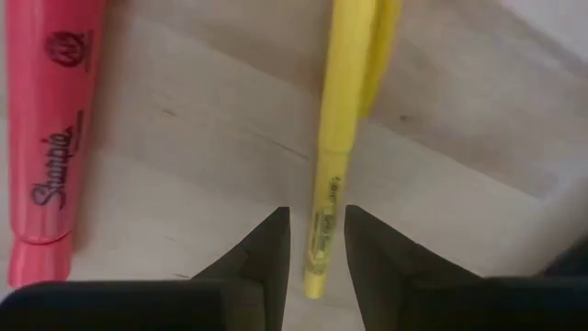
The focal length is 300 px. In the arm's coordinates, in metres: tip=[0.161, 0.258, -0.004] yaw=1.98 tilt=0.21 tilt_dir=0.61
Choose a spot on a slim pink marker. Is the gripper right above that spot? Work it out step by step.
Slim pink marker: pixel (53, 27)
Where the gripper would land: (320, 217)
Offset right in the image ≈ -0.065 m
Offset up in the image ≈ 0.065 m
Image right, in the arm's axes = (cos(yaw), sin(yaw)) = (cos(1.98), sin(1.98)) = (-0.398, 0.917)
Image up, in the arm's axes = (-sin(yaw), cos(yaw)) = (-0.917, -0.398)
Move = offset right × image right + offset up × image up = -0.065 × (-0.398, 0.917) + 0.065 × (-0.917, -0.398) = (-0.034, -0.085) m
New position = tip + move = (0.161, 0.258) + (-0.034, -0.085) = (0.127, 0.173) m
Length of the move = √((-0.034)² + (-0.085)²) = 0.092 m
Lined up (within 0.02 m)? 0.092 ≥ 0.02, so no
